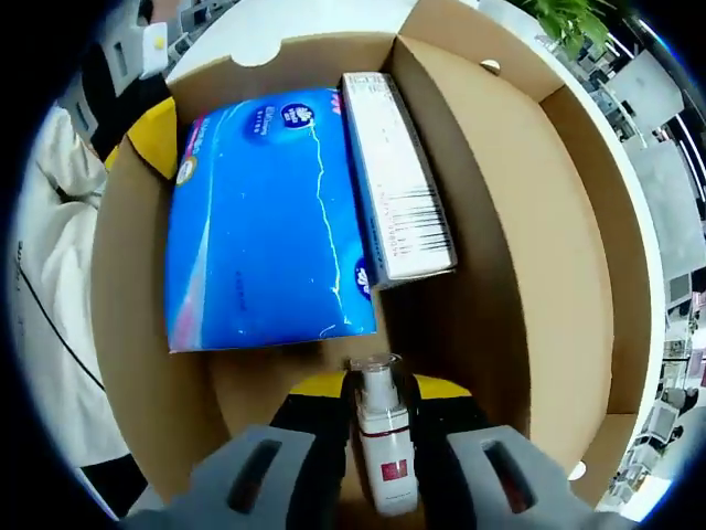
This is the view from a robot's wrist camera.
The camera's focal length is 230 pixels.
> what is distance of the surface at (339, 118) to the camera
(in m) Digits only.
0.103
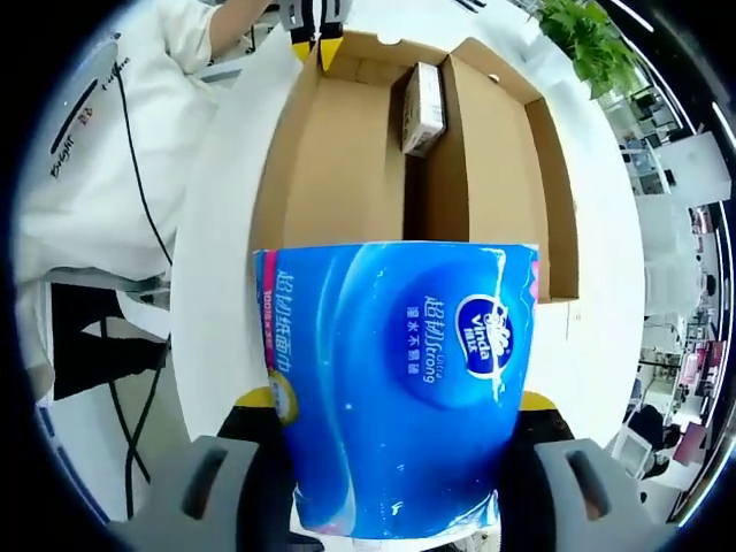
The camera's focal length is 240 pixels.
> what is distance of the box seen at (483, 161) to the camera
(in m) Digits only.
0.192
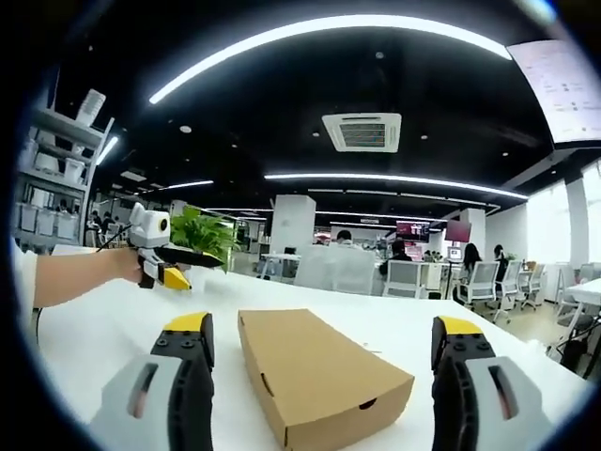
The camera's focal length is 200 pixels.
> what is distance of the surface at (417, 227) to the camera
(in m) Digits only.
3.084
